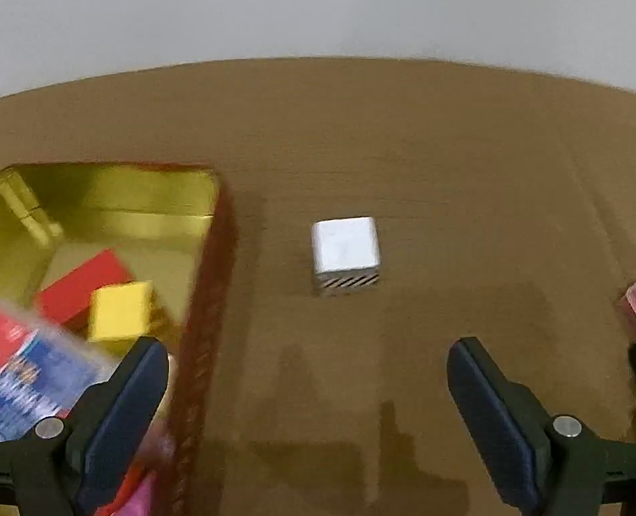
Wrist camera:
Operator: Please compare the surface at column 427, row 121 and the surface at column 298, row 307 and say which is nearer to the camera.
1. the surface at column 298, row 307 2. the surface at column 427, row 121
Robot: 1
Operator: Quick one: the surface at column 45, row 80 nearer the lens than the surface at column 463, row 157?
1. Yes 2. No
Robot: 2
Operator: Check whether the distance from the camera to the surface at column 65, row 344 exceeds 4 in.
1. No 2. Yes
Robot: 2
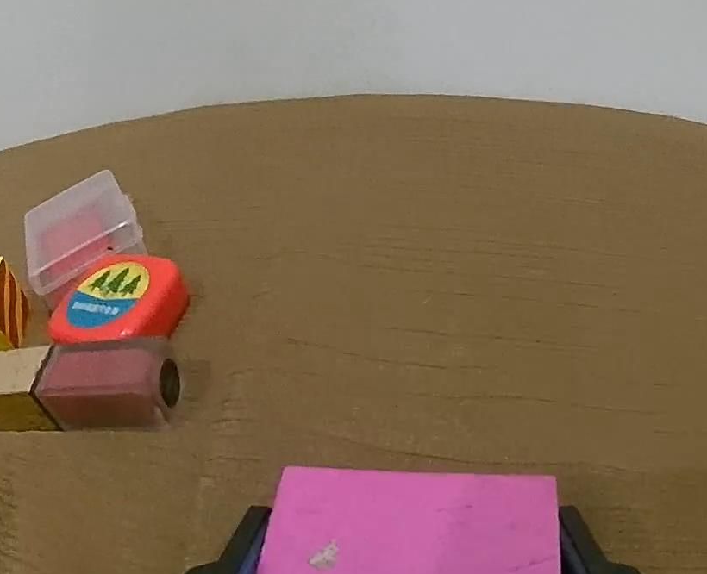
Operator: Please compare the surface at column 158, row 77 and the surface at column 552, row 320 and say which is nearer to the camera.
1. the surface at column 552, row 320 2. the surface at column 158, row 77
Robot: 1
Operator: Quick one: the surface at column 350, row 261 nearer the lens than the surface at column 356, row 495?
1. Yes 2. No
Robot: 2
Operator: Check whether the distance from the camera to the surface at column 243, row 229 exceeds 3.4 in.
1. No 2. Yes
Robot: 2
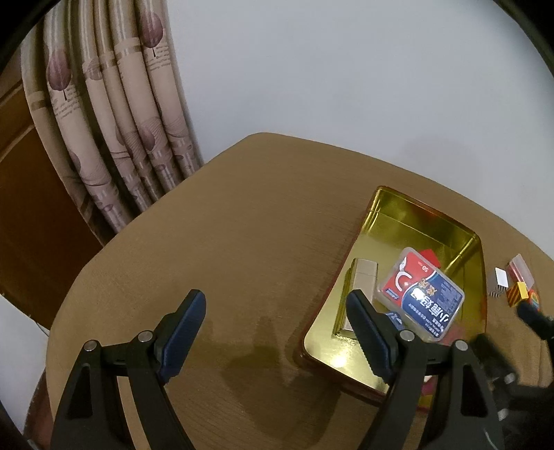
Operator: Please compare the surface at column 341, row 278 and the surface at column 193, row 132 and say which is nearer to the camera.
1. the surface at column 341, row 278 2. the surface at column 193, row 132
Robot: 1
Operator: Quick one: the surface at column 208, row 158 nearer the lens than the surface at column 416, row 180?
1. No 2. Yes
Robot: 1
Operator: Check whether the distance from the camera to the surface at column 304, row 354 exceeds 3 in.
1. No 2. Yes
Robot: 2
